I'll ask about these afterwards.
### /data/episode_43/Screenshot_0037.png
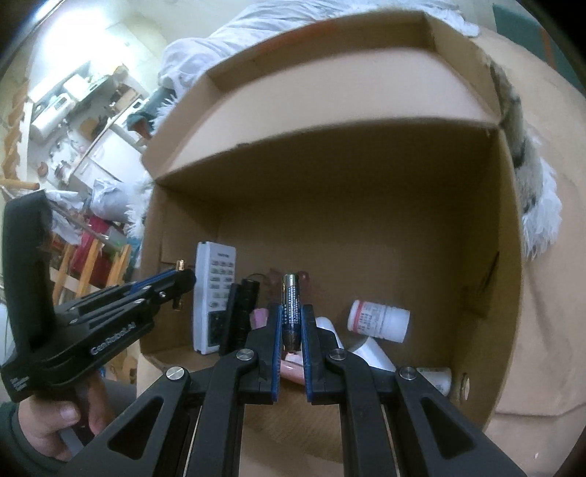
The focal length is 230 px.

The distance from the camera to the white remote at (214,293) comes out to 22 cm.
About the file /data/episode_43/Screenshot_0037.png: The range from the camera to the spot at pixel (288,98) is 14 cm.
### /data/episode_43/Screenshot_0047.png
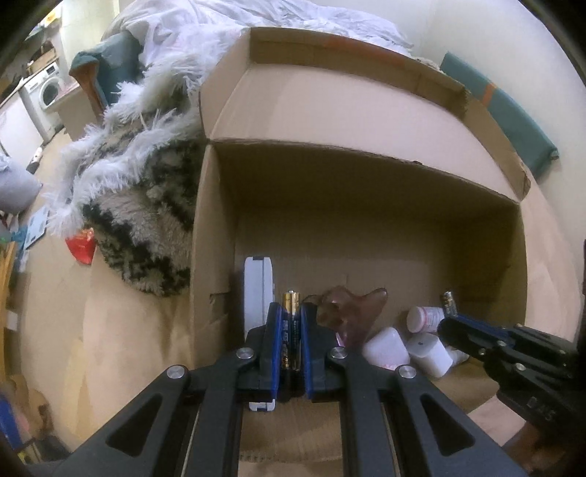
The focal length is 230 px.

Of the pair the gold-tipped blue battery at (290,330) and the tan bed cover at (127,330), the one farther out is the tan bed cover.
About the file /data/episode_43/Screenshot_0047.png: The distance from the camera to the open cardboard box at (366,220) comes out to 22 cm.
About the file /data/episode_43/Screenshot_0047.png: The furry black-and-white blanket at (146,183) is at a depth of 15 cm.
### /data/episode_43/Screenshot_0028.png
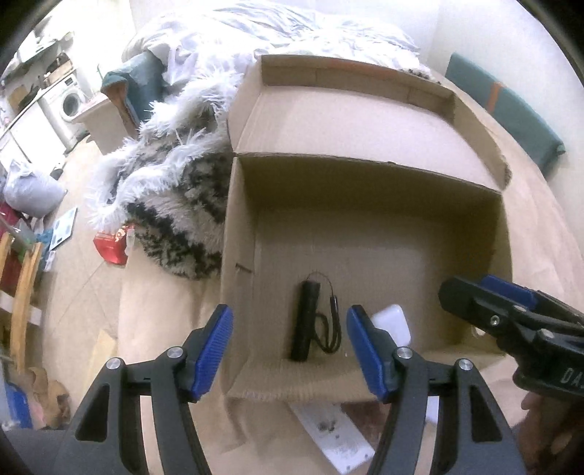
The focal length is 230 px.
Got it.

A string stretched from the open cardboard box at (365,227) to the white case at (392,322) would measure 11 cm.
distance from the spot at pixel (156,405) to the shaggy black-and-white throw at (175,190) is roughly 22 cm
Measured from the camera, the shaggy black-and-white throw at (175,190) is 22 cm away.
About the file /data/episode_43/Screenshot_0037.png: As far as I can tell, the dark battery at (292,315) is 11 cm from the camera.
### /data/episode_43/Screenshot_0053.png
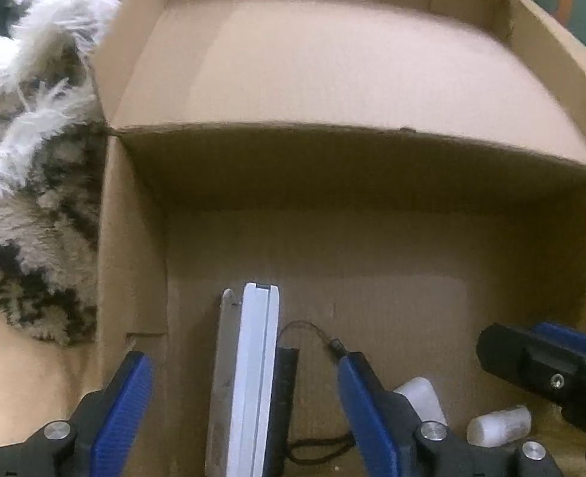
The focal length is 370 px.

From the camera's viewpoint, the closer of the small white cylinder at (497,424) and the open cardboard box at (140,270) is the open cardboard box.
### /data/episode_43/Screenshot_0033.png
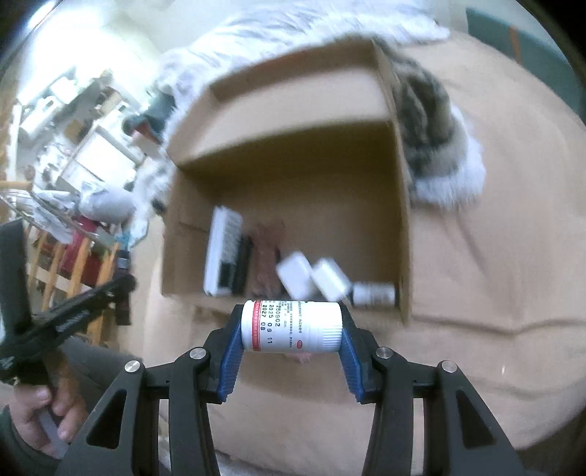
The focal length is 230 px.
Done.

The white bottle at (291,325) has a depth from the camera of 10 cm.
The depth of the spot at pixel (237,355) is 9 cm.
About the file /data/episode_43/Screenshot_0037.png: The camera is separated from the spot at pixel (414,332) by 16 cm.
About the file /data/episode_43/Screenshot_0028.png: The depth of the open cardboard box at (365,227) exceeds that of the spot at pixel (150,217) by 4 cm.
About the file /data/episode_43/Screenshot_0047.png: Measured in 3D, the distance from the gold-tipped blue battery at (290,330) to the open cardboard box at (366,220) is 15 cm.
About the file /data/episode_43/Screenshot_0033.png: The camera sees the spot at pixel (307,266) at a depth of 26 cm.
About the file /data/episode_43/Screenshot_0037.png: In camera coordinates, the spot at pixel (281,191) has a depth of 20 cm.
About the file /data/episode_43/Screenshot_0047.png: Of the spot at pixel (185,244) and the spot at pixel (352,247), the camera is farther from the spot at pixel (352,247).
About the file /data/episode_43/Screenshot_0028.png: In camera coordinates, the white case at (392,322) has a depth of 21 cm.
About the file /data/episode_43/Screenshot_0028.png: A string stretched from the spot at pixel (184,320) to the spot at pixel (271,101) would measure 27 cm.
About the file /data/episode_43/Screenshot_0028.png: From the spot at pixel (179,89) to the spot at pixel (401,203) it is 44 cm.
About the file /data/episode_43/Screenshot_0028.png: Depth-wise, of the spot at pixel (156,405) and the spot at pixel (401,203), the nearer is the spot at pixel (156,405).
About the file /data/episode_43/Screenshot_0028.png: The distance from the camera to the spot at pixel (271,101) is 21 cm.
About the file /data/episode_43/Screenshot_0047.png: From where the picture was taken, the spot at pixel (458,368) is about 19 cm away.
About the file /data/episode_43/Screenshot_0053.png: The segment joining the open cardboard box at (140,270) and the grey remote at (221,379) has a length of 7 cm.
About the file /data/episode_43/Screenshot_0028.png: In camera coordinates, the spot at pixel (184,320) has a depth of 23 cm.
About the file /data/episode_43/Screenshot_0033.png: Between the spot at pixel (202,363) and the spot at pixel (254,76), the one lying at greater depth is the spot at pixel (254,76).
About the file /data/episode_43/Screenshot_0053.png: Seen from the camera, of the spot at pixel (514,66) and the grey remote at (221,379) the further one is the spot at pixel (514,66).
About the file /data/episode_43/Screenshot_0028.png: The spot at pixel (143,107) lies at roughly 31 cm from the camera.
